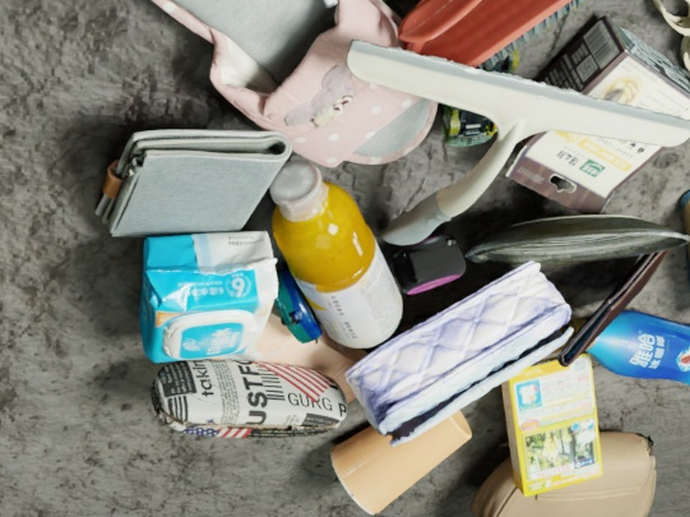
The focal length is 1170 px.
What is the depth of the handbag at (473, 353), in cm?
99.6
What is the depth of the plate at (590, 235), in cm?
94.1
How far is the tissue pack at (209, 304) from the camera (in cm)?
85.4
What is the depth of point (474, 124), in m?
0.798
